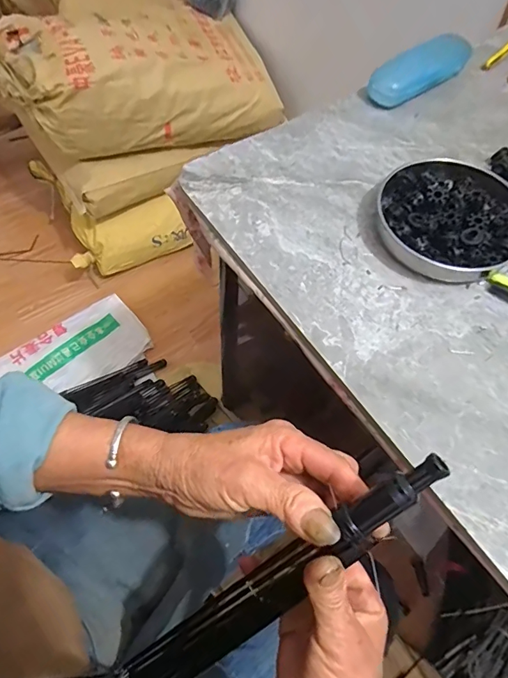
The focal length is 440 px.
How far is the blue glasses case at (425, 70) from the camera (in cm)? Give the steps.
Endpoints: (367, 96), (469, 44)
True span ~ 14.0 cm
Apparent span = sqrt((469 - 367)**2 + (96 - 44)**2) = 114 px
Depth = focal length * true span / apparent span = 440 * 14.0 / 114 = 54.0 cm
